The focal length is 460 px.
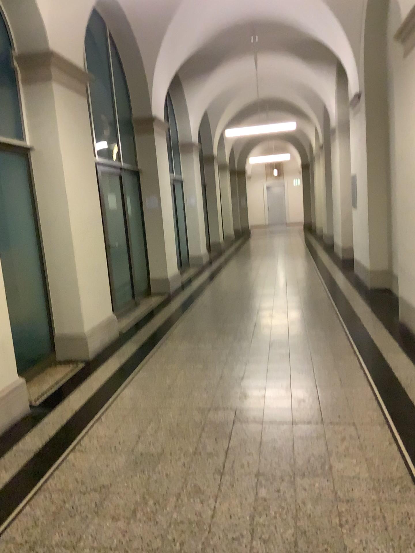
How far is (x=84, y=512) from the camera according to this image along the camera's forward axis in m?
2.34

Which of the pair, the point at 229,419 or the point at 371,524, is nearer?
the point at 371,524

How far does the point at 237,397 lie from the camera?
355cm

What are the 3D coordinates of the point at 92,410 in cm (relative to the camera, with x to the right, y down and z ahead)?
(-87, 107, 353)

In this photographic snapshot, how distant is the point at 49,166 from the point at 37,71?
2.96 feet

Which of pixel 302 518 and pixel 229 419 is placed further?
pixel 229 419

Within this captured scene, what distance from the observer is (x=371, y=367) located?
3.89 metres

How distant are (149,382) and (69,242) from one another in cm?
172

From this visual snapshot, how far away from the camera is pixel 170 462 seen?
2.72 metres

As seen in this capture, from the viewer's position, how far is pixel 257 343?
15.6 feet

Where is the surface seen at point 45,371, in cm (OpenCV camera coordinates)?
(-156, 98, 445)

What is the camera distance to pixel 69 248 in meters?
4.71

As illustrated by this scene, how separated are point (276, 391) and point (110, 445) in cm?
135

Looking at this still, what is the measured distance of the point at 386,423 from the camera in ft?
9.74

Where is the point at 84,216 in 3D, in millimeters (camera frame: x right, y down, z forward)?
(-1317, -586, 4949)

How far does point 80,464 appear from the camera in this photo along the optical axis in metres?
2.78

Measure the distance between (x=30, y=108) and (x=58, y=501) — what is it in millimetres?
3614

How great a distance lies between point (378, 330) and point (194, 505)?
306 cm

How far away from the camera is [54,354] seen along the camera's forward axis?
480 centimetres

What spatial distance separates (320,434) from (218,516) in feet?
3.14
